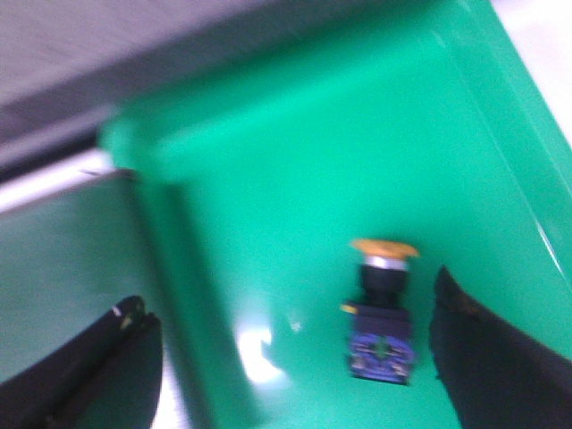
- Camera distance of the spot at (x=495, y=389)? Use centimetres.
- 8 cm
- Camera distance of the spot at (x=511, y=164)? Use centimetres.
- 27 cm
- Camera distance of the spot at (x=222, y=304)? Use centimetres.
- 27 cm
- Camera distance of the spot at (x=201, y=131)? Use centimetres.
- 30 cm
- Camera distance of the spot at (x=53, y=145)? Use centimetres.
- 27 cm
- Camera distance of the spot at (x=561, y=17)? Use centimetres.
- 28 cm
